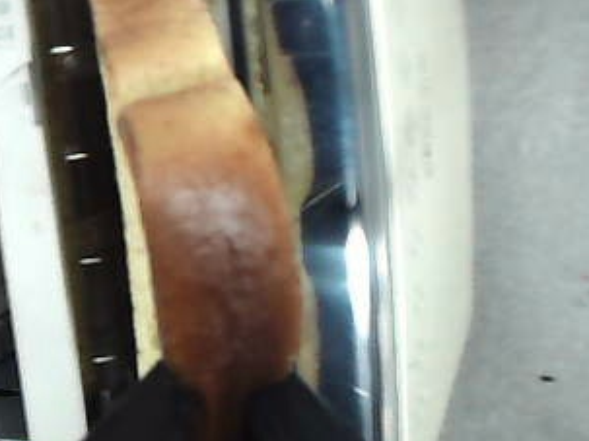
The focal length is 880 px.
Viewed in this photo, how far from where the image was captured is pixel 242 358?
0.354ft

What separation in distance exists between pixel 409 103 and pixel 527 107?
0.473ft

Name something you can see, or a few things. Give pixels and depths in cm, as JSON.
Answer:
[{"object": "toaster", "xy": [401, 105], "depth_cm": 18.7}, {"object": "bread", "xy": [185, 164], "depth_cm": 10.7}]

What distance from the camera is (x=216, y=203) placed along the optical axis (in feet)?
0.344

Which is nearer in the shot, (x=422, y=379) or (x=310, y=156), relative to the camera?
(x=310, y=156)

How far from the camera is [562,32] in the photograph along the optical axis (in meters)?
0.321

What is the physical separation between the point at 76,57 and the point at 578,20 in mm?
196

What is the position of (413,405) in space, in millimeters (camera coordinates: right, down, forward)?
(26, 40, 198)

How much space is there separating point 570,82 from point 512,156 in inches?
1.31

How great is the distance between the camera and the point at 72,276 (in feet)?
0.647

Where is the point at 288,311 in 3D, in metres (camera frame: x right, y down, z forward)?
(-0.001, 0.011, 0.109)

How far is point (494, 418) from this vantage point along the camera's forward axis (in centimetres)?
36.1

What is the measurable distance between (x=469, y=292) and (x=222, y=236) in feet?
0.781

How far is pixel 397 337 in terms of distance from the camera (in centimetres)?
18.3

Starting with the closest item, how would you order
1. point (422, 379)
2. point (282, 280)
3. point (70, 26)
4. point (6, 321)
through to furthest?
point (282, 280)
point (70, 26)
point (422, 379)
point (6, 321)

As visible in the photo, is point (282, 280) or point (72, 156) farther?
point (72, 156)

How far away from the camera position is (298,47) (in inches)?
6.47

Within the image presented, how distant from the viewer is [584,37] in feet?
1.047
